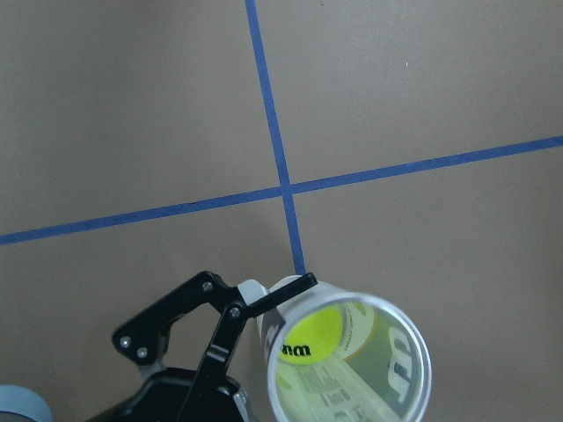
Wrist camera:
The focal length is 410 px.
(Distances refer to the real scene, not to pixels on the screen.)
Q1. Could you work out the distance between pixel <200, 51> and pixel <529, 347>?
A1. I get 441 mm.

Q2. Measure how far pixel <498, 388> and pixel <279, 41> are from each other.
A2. Roughly 405 mm in a straight line.

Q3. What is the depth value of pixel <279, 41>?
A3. Looks like 422 mm.

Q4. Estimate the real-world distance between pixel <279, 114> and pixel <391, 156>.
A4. ~122 mm

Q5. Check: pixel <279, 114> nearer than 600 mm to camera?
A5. yes

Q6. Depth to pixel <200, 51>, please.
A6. Approximately 424 mm.

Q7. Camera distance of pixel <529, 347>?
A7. 387 mm.

